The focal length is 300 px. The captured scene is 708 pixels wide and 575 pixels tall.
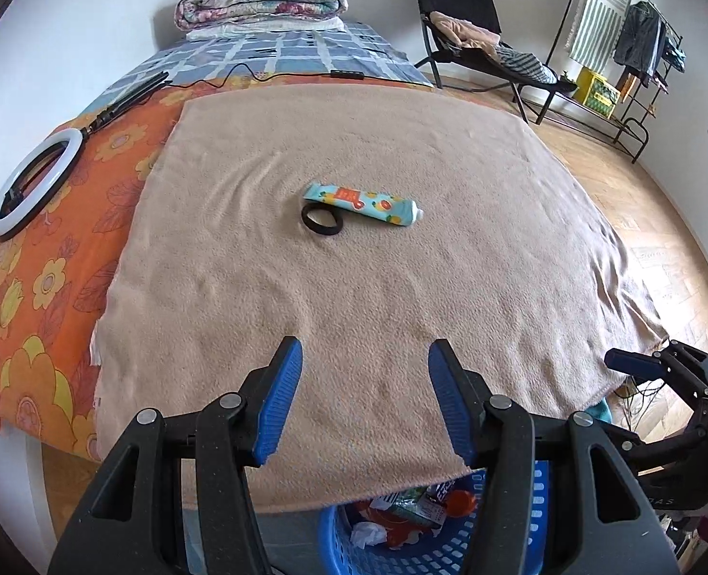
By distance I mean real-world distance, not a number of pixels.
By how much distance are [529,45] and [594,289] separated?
1.948 m

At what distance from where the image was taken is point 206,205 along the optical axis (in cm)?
23.6

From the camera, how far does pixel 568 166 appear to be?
3.484 feet

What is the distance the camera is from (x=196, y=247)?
21.2 cm

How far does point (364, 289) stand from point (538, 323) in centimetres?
15.5

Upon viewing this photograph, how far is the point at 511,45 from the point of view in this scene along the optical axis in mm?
1161

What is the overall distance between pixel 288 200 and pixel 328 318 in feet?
0.386

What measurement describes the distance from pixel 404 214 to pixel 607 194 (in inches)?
58.97

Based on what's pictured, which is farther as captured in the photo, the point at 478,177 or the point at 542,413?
the point at 478,177

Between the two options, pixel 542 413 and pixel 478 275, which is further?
pixel 478 275

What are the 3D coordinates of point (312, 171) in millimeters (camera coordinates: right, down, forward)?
(-42, -114, 274)

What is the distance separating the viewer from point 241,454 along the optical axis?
64mm

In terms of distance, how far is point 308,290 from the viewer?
0.677ft

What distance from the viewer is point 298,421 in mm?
163

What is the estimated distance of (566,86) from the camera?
745mm

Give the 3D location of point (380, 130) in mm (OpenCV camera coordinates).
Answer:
(33, -200, 337)

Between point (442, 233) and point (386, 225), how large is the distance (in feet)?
0.172

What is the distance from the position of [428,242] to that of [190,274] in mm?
196

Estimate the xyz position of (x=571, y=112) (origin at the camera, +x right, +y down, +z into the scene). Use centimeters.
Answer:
(171.1, -135.5, 154.1)

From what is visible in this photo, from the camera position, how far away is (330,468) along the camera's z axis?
0.147 metres

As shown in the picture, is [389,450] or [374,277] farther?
[374,277]

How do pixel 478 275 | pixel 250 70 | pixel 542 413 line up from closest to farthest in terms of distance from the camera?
pixel 542 413 → pixel 478 275 → pixel 250 70

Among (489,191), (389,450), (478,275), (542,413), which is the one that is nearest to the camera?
(389,450)
